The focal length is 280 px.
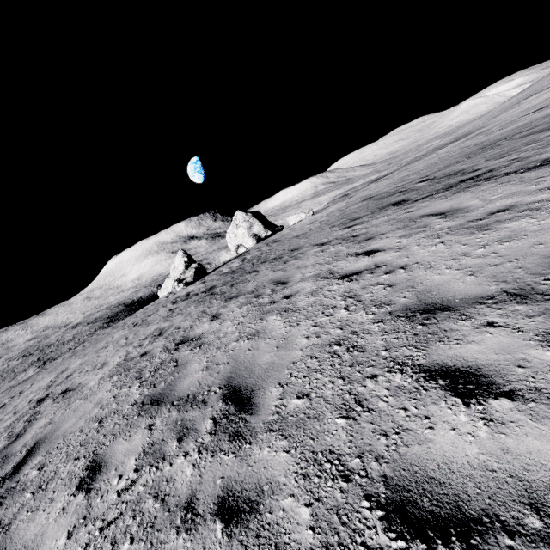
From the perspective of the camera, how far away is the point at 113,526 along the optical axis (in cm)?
242

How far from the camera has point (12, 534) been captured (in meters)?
2.93

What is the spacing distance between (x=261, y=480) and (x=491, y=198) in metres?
6.51

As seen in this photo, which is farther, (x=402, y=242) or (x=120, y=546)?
(x=402, y=242)

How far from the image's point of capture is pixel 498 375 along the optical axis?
206 centimetres

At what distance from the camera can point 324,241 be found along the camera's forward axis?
32.0 feet

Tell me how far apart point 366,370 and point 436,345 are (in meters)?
0.71

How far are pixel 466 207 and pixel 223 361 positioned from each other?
578 cm

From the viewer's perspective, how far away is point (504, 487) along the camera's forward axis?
1.48 m

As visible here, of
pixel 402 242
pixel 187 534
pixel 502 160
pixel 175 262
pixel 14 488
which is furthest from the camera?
pixel 175 262

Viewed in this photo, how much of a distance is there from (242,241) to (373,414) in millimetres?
36964

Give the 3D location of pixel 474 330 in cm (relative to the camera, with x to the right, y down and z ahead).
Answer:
(188, 52, 258)

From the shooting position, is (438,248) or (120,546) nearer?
(120,546)

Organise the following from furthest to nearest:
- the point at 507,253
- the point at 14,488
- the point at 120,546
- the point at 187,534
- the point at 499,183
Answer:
the point at 499,183 > the point at 14,488 > the point at 507,253 > the point at 120,546 > the point at 187,534

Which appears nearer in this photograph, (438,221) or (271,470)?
(271,470)

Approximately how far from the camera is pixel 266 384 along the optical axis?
3355 mm

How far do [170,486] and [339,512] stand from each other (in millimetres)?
1666

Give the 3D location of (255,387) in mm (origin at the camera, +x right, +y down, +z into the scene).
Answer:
(-240, 1392, 3412)

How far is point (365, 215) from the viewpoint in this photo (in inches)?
420

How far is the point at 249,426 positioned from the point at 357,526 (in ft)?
4.62

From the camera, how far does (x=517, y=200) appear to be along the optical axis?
4863mm

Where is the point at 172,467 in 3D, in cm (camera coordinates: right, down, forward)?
(-103, 194, 276)

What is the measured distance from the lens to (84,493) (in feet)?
9.87
